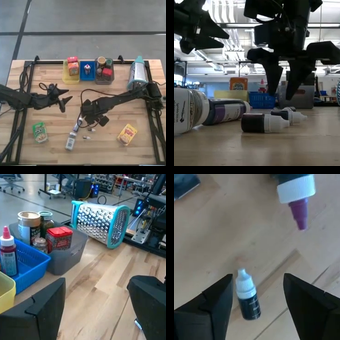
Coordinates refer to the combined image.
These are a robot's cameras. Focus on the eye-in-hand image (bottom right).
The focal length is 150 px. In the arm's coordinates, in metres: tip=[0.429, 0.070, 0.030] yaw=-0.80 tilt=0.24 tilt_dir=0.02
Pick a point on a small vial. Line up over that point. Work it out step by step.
Small vial: at (247, 295)
Going straight down, the gripper lands at: (251, 268)
Error right in the image: about -0.007 m
Error up in the image: about -0.021 m
Image right, in the arm's axes = (cos(yaw), sin(yaw)) = (cos(-0.80), sin(-0.80)) = (0.697, -0.717)
Image up, in the arm's axes = (-sin(yaw), cos(yaw)) = (0.717, 0.697)
Move = error right * image right + error up * image up = -0.007 * (0.697, -0.717) + (-0.021) * (0.717, 0.697) = (-0.020, -0.010) m
Goal = tip + move = (0.429, 0.070) + (-0.020, -0.010) = (0.409, 0.060) m
Length of the move = sqrt((-0.020)^2 + (-0.010)^2) = 0.022 m
Already lined up (within 0.02 m)? 0.022 >= 0.02, so no
